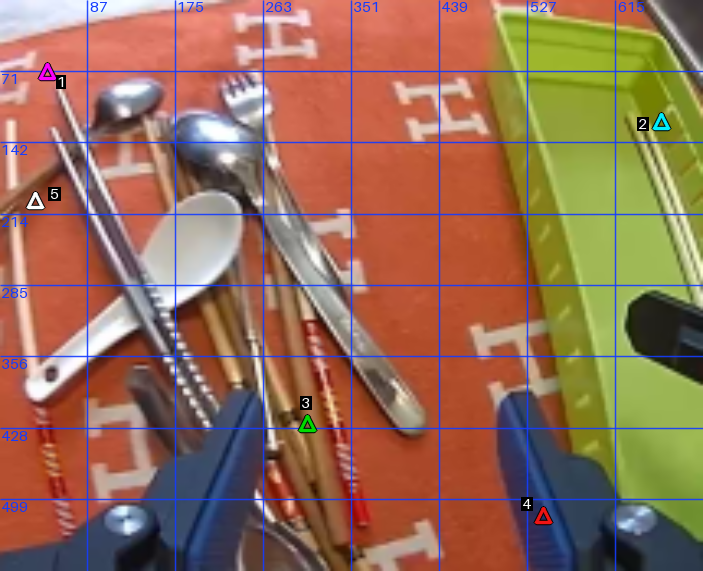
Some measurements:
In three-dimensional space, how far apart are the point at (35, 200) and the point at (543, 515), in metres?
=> 0.282
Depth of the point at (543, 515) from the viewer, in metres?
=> 0.081
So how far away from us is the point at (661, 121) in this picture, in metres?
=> 0.324
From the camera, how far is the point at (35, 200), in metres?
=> 0.275
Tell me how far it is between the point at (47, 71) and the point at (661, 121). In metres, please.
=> 0.375
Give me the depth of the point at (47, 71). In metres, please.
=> 0.310
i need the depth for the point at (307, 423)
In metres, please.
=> 0.239
